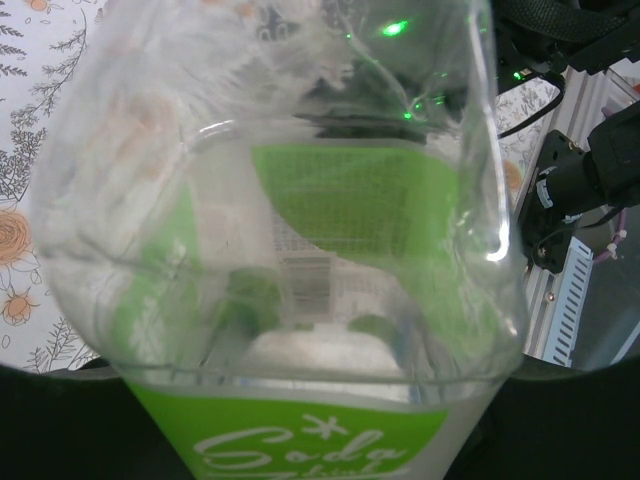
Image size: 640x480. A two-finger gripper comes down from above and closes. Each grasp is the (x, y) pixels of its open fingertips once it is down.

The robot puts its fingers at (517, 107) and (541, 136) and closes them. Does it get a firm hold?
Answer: Yes

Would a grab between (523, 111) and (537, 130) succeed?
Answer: Yes

